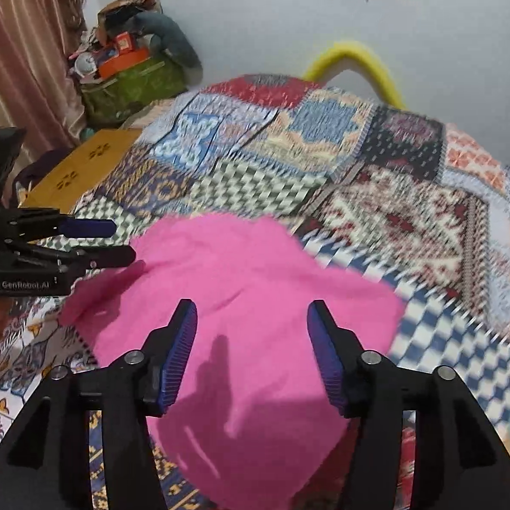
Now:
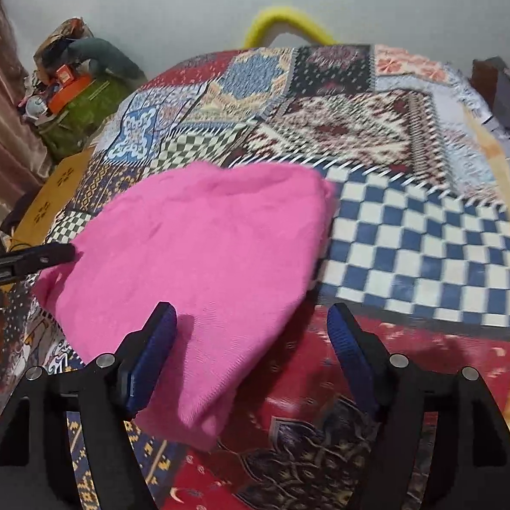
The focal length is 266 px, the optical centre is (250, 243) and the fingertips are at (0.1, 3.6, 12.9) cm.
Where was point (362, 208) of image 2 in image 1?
[417, 329]
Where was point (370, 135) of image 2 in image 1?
[431, 239]
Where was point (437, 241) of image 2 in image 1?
[463, 371]
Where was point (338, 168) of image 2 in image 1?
[406, 283]
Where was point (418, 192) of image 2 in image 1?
[461, 323]
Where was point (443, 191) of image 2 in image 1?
[479, 323]
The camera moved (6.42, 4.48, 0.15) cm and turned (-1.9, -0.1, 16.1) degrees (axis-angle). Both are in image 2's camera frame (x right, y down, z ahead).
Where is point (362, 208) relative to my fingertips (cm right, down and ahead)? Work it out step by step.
Match in image 1: (417, 329)
Lens distortion: too large to triangulate
Depth by eye ≈ 16.3 cm
Right of the camera ≈ 7.4 cm
Down from the camera ≈ -2.3 cm
Offset = (right, down, depth) - fingertips = (7.4, -2.3, 16.3) - (0.1, 3.6, 12.9) = (7.3, -5.9, 3.4) cm
Would the fingertips close on that exact spot? no
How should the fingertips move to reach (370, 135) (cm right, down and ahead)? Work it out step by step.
Match in image 1: (431, 239)
Lens distortion: too large to triangulate
Depth by eye ≈ 23.7 cm
Right of the camera ≈ 12.4 cm
Down from the camera ≈ -11.1 cm
Offset = (right, down, depth) - fingertips = (12.4, -11.1, 23.7) - (0.1, 3.6, 12.9) = (12.3, -14.7, 10.8) cm
Would the fingertips close on that exact spot? no
